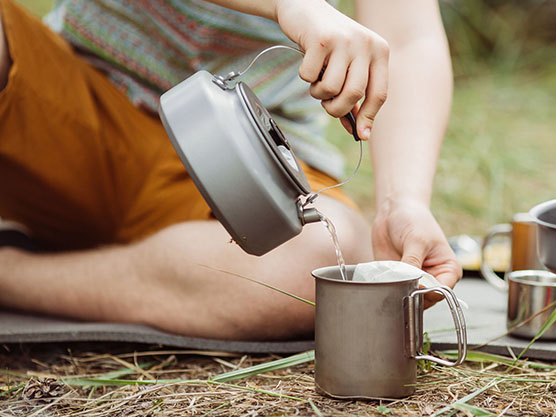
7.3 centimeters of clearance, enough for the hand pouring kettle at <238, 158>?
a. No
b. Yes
a

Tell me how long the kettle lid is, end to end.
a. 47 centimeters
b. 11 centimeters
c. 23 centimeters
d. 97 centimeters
b

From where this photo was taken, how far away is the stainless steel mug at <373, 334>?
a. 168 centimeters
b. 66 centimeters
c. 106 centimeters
c

